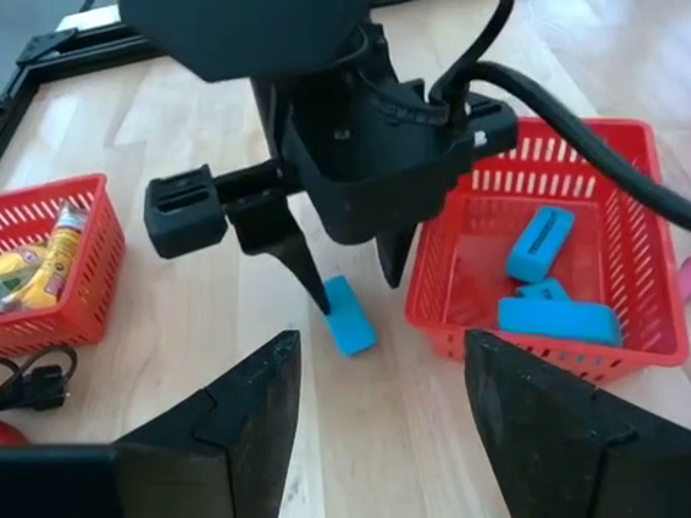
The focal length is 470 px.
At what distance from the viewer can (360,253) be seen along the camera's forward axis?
1.025 ft

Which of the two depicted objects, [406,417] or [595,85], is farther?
[595,85]

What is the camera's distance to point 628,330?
8.92 inches

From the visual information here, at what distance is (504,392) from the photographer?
0.085 meters

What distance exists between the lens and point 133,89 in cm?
49.8

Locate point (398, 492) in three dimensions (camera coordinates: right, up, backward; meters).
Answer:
(0.025, -0.112, -0.221)

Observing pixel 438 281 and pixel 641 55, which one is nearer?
pixel 438 281

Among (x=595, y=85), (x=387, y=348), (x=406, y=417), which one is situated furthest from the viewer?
(x=595, y=85)

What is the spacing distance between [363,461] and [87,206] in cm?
25.6

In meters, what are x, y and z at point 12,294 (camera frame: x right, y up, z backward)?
(-0.196, -0.021, -0.268)

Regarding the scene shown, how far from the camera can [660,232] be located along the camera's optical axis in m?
0.216

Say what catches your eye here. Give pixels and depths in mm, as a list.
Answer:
- basket (449,311): 275 mm

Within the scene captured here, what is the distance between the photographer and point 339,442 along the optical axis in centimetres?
23.9

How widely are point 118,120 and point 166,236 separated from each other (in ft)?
1.118

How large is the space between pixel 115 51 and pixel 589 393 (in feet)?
1.981

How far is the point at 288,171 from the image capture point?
7.97 inches

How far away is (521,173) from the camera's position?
12.02 inches

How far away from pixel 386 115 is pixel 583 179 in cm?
18.9
